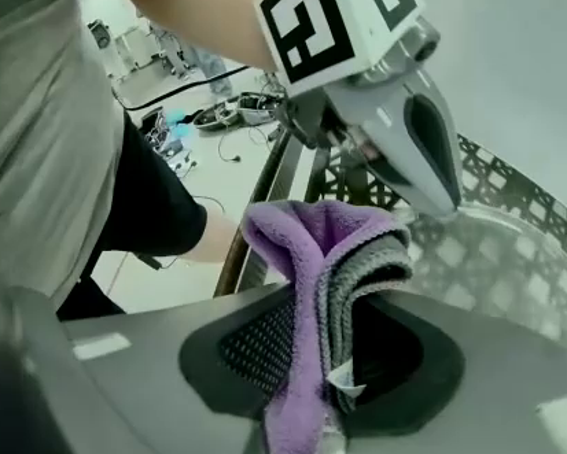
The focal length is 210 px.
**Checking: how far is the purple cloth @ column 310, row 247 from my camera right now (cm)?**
10 centimetres

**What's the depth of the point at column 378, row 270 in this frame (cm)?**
8 centimetres

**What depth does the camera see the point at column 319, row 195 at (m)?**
0.21 metres

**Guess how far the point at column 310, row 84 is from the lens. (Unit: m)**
0.09 metres

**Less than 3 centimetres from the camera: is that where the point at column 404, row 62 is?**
nope

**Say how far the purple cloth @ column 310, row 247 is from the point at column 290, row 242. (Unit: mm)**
10 millimetres

